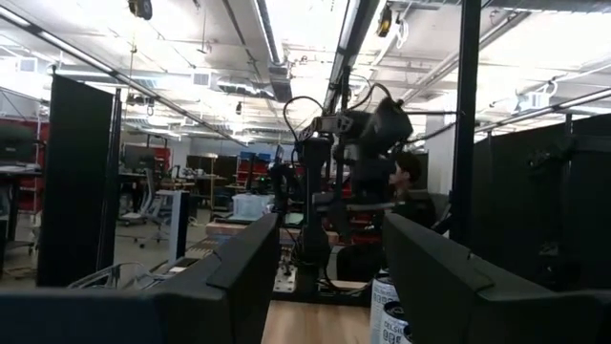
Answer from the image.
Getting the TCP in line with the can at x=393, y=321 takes 8.1cm to the right and 20.5cm down.
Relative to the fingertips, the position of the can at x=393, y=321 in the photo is lower.
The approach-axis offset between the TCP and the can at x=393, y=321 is 16.0cm.
